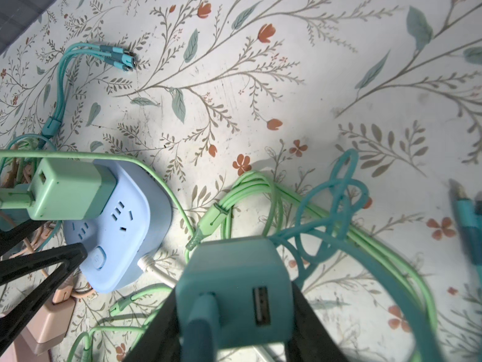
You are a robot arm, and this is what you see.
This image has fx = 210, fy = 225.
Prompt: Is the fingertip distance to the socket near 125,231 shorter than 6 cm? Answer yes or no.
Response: no

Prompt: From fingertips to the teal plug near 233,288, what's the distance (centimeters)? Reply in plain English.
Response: From the fingertips, the distance to the teal plug near 233,288 comes to 2.8 cm.

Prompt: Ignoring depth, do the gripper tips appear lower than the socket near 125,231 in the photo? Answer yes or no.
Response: Yes.

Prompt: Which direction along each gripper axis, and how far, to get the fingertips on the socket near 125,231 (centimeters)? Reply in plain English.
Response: The TCP reaches the socket near 125,231 after a tool-frame translation of 9.1 cm to the left, 3.0 cm down and 7.4 cm forward.

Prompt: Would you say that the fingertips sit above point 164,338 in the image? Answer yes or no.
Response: Yes.

